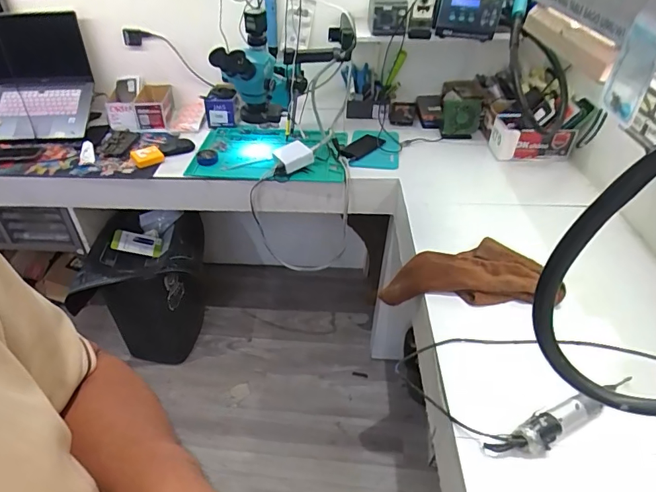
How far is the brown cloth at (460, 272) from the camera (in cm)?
87.8
